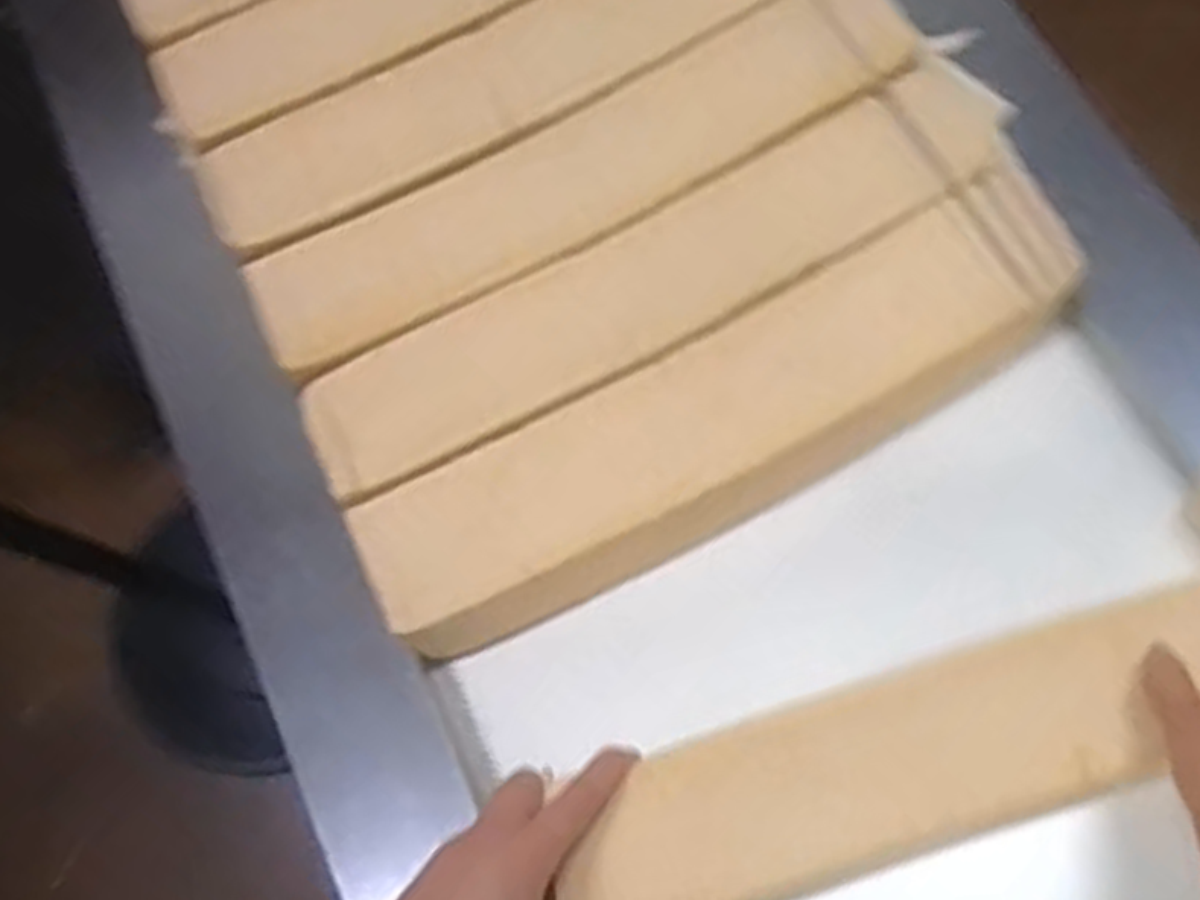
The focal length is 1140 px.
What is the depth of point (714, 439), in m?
0.567
